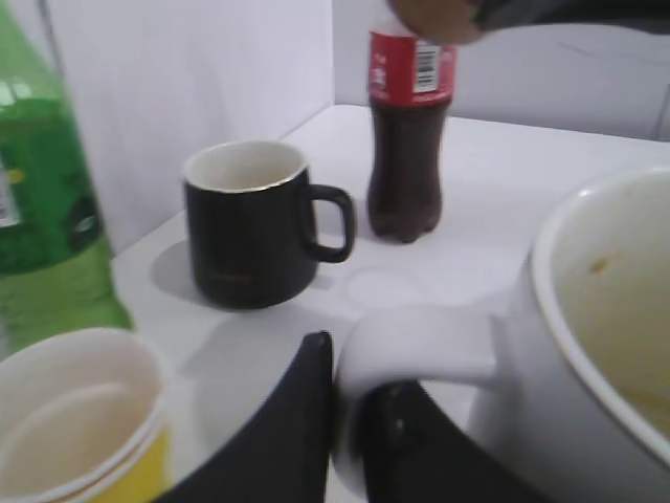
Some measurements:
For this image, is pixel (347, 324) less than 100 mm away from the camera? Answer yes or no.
no
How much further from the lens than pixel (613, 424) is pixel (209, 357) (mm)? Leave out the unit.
243
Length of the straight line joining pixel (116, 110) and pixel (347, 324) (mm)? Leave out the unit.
228
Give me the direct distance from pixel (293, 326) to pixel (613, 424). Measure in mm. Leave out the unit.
274
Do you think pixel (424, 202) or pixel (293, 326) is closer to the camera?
pixel (293, 326)
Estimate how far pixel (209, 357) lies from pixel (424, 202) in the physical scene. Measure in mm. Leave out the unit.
196
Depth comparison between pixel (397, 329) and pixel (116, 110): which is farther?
pixel (116, 110)
